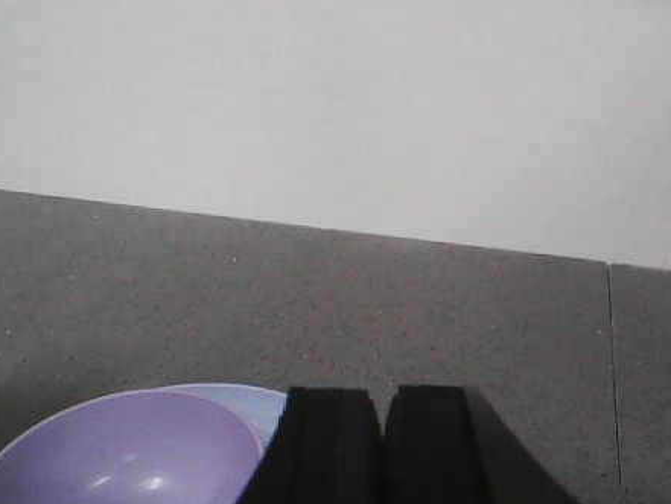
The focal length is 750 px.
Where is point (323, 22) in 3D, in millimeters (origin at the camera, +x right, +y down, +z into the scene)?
(-11, -204, 669)

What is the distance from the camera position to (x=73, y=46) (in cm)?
75.8

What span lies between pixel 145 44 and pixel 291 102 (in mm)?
152

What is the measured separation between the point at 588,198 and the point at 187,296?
0.359 metres

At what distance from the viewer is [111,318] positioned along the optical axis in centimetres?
61.1

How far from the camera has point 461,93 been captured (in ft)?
2.159

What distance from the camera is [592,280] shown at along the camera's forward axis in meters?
0.649

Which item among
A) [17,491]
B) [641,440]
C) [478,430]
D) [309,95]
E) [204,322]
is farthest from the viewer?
[309,95]

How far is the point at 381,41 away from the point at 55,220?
14.80 inches

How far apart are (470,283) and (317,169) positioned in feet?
0.634

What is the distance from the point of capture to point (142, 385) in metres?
0.531

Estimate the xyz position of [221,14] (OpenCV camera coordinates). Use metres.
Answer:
(-0.104, -0.217, 0.696)

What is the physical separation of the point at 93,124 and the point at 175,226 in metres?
0.138

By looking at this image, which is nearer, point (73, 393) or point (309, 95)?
point (73, 393)

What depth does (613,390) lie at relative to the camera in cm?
51.4

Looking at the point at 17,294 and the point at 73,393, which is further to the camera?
the point at 17,294

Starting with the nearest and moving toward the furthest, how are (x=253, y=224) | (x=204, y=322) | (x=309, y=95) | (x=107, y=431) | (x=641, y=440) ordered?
(x=107, y=431)
(x=641, y=440)
(x=204, y=322)
(x=309, y=95)
(x=253, y=224)

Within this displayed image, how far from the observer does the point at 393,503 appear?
87 millimetres

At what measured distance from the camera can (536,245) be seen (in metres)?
0.697

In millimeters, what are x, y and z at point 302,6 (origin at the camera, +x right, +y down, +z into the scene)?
(-29, -217, 670)

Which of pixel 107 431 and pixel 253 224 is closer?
pixel 107 431

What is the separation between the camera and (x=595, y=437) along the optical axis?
47.0 centimetres

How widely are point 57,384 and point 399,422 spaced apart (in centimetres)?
48.1
